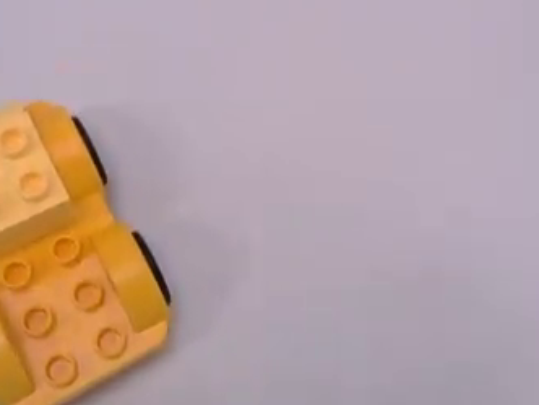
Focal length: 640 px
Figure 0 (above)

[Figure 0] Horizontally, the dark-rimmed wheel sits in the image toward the left.
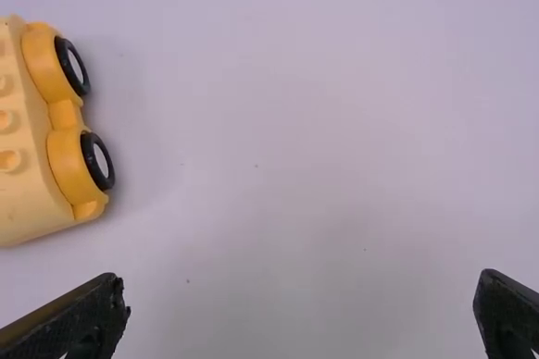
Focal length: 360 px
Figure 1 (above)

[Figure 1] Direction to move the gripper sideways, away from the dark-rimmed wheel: right.
